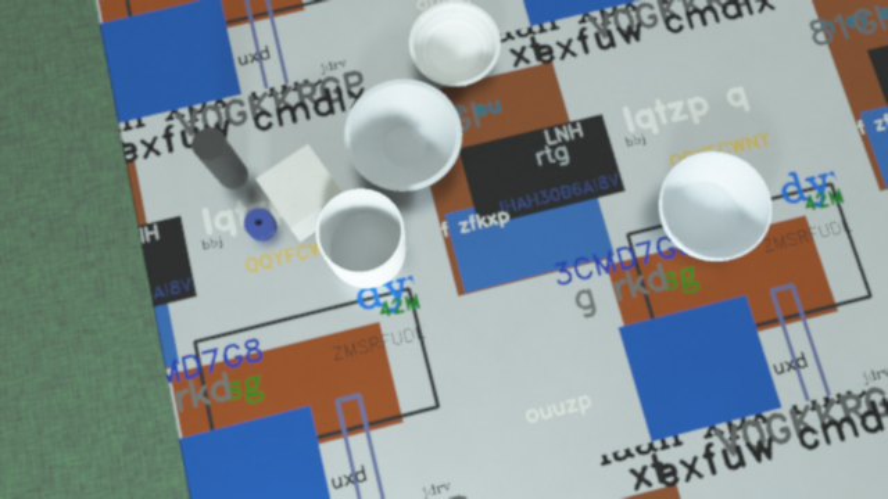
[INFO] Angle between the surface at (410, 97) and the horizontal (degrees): 52 deg
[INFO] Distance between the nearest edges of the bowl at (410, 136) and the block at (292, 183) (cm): 2 centimetres
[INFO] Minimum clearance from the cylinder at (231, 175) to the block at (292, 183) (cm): 2 centimetres
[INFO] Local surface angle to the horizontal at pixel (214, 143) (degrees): 0 deg
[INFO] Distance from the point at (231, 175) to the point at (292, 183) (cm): 6 centimetres
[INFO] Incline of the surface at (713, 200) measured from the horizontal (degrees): 0 deg
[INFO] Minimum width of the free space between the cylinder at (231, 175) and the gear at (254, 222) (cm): 3 centimetres
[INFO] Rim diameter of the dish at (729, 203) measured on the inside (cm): 9 centimetres
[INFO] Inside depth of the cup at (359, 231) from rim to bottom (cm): 7 centimetres
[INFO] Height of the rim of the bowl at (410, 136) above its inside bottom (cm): 3 centimetres
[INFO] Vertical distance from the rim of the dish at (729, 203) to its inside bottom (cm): 4 centimetres
